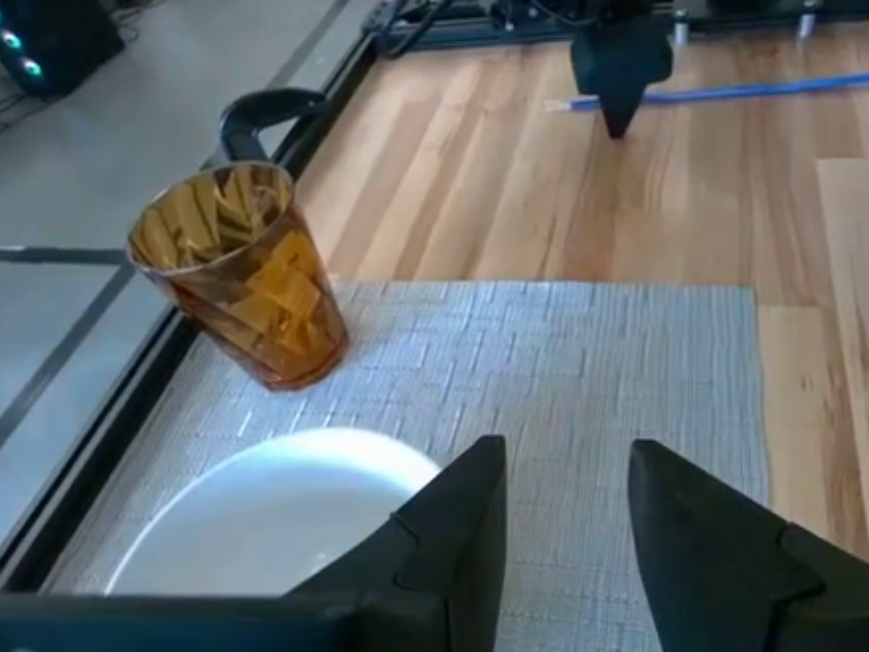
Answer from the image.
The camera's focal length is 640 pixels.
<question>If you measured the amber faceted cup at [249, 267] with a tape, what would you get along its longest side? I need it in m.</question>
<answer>0.13 m</answer>
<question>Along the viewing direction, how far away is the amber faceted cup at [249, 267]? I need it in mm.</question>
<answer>319 mm</answer>
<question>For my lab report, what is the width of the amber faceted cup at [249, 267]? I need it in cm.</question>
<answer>8 cm</answer>
